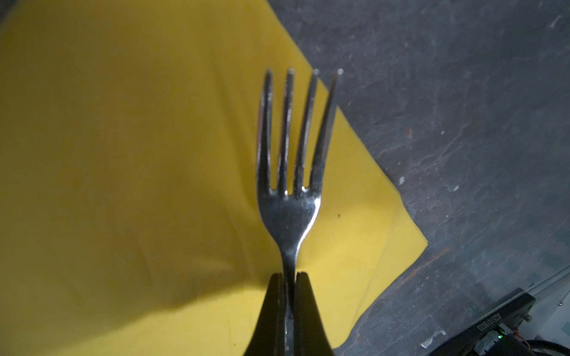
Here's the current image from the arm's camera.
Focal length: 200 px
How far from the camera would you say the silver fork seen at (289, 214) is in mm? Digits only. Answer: 79
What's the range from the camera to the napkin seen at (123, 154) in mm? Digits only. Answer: 61
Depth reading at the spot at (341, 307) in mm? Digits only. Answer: 129
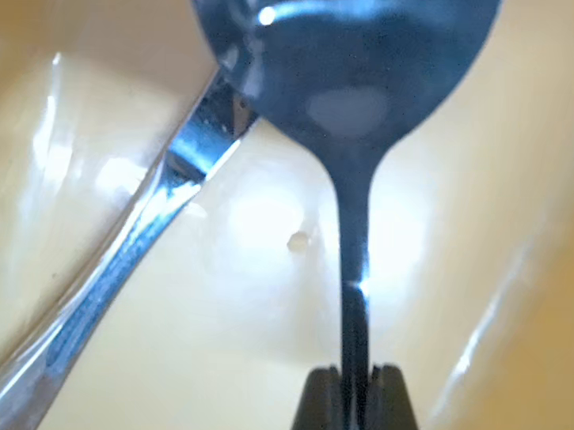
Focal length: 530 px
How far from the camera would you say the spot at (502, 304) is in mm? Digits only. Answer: 163
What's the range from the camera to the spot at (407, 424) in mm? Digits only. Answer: 84
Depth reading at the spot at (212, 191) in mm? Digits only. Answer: 138
